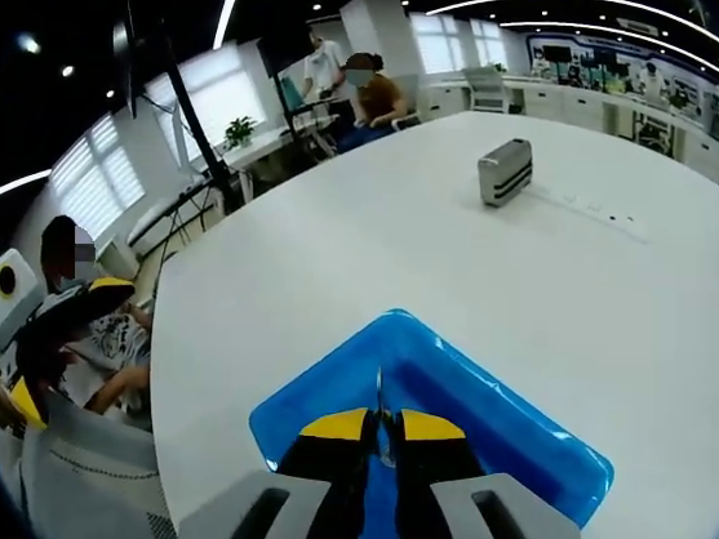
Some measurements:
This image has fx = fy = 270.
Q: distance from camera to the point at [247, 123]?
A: Approx. 252cm.
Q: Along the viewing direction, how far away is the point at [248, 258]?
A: Approx. 41cm.
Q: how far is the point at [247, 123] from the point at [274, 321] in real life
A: Approx. 302cm.
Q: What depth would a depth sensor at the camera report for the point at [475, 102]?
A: Approx. 217cm.
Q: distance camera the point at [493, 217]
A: Approx. 31cm.
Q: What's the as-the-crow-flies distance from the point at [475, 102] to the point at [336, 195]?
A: Approx. 256cm.
